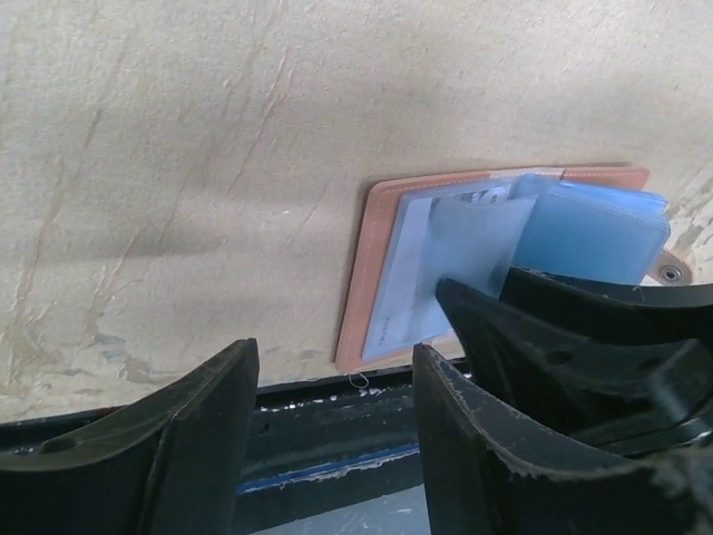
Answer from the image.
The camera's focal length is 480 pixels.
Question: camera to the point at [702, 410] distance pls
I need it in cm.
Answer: 12.0 centimetres from the camera.

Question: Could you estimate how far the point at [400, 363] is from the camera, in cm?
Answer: Looks like 26.4 centimetres.

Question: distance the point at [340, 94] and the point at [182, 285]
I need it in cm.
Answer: Looks like 8.8 centimetres.

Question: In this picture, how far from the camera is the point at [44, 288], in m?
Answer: Looks like 0.153 metres.

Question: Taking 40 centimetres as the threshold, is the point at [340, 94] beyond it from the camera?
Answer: No

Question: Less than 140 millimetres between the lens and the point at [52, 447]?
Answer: Yes

